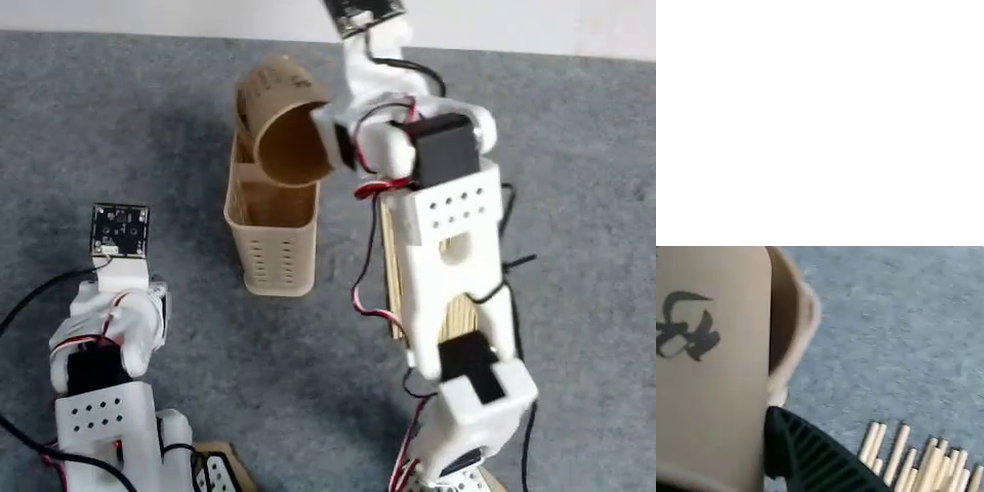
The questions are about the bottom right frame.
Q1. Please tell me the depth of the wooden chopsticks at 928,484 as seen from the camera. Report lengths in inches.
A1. 13.5 in.

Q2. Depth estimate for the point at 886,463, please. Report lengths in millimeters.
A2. 343 mm.

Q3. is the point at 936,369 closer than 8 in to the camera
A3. No.

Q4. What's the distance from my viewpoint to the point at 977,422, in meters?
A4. 0.364 m.

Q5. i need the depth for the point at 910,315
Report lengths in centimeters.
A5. 37.8 cm.

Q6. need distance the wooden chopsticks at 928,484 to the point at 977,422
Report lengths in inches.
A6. 2.6 in.

